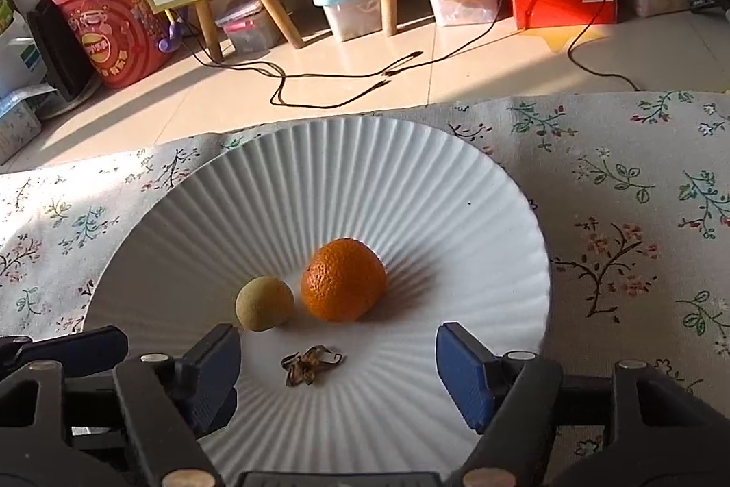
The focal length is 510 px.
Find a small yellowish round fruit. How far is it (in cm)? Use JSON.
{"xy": [265, 303], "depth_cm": 22.3}
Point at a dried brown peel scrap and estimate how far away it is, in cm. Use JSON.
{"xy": [309, 364], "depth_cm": 21.6}
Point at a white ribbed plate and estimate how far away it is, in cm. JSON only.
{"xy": [411, 188], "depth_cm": 24.2}
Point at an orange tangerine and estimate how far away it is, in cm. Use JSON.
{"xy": [344, 279], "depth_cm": 21.2}
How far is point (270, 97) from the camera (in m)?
1.05
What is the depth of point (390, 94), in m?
0.94
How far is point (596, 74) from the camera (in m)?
0.82
